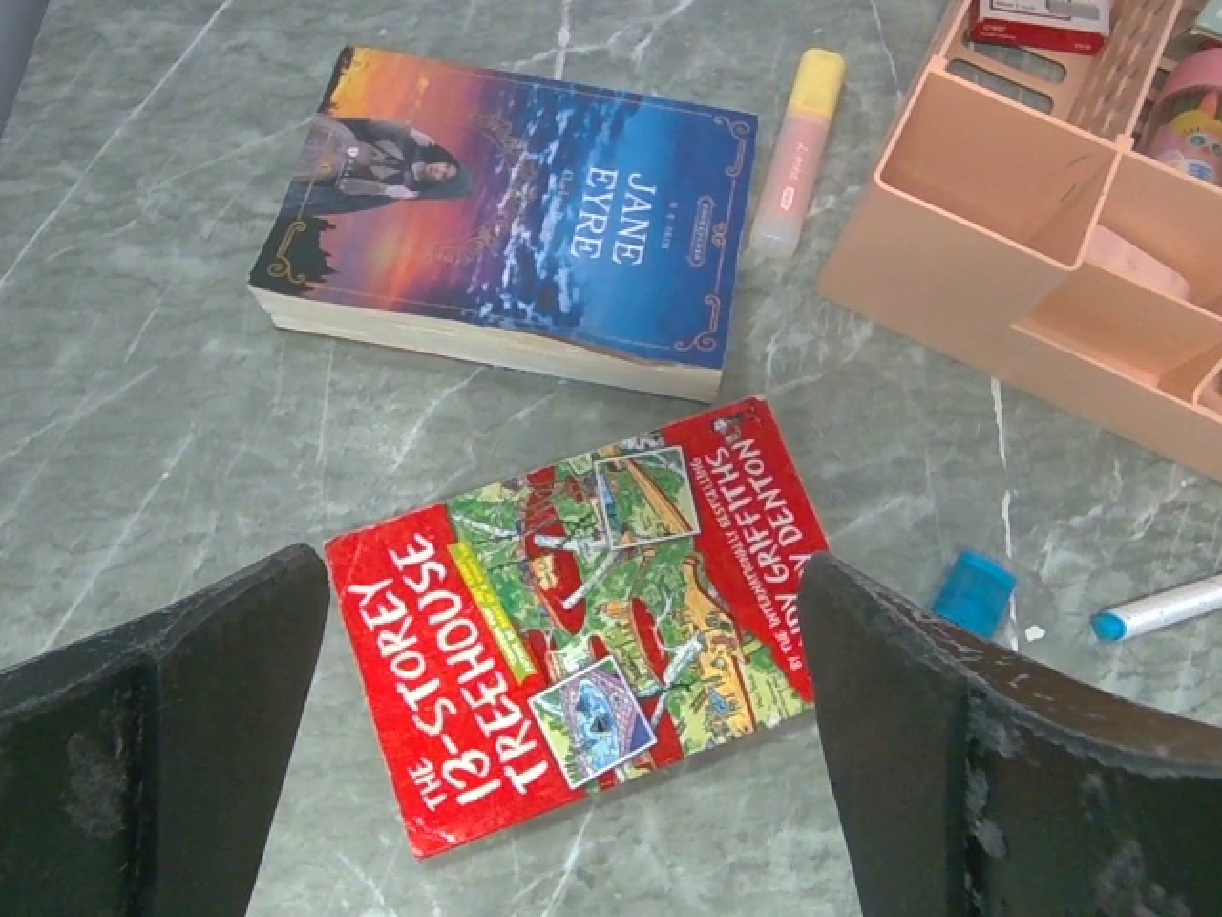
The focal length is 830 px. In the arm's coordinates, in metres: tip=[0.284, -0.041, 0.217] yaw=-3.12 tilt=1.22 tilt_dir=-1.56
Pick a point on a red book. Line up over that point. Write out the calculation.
Red book: pixel (589, 612)
Where the gripper would land: (561, 660)
Error right in the picture: about 0.010 m
Error up in the picture: about 0.020 m
Picture right, in the arm's axes = (cos(yaw), sin(yaw)) = (cos(-3.12), sin(-3.12)) = (-1.000, -0.022)
Picture up, in the arm's axes = (-sin(yaw), cos(yaw)) = (0.022, -1.000)
Move = error right * picture right + error up * picture up = 0.010 * (-1.000, -0.022) + 0.020 * (0.022, -1.000) = (-0.010, -0.020) m
Target = tip + move = (0.284, -0.041) + (-0.010, -0.020) = (0.274, -0.061) m
Distance to move = sqrt((-0.010)^2 + (-0.020)^2) = 0.022 m
Already lined up (within 0.02 m)? 0.022 >= 0.02, so no
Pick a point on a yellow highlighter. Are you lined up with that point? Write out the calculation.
Yellow highlighter: pixel (799, 125)
Where the gripper would land: (561, 660)
Error right in the picture: about 0.112 m
Error up in the picture: about 0.263 m
Picture right, in the arm's axes = (cos(yaw), sin(yaw)) = (cos(-3.12), sin(-3.12)) = (-1.000, -0.022)
Picture up, in the arm's axes = (-sin(yaw), cos(yaw)) = (0.022, -1.000)
Move = error right * picture right + error up * picture up = 0.112 * (-1.000, -0.022) + 0.263 * (0.022, -1.000) = (-0.106, -0.265) m
Target = tip + move = (0.284, -0.041) + (-0.106, -0.265) = (0.178, -0.306) m
Distance to move = sqrt((-0.106)^2 + (-0.265)^2) = 0.285 m
Lined up (within 0.02 m)? 0.285 >= 0.02, so no
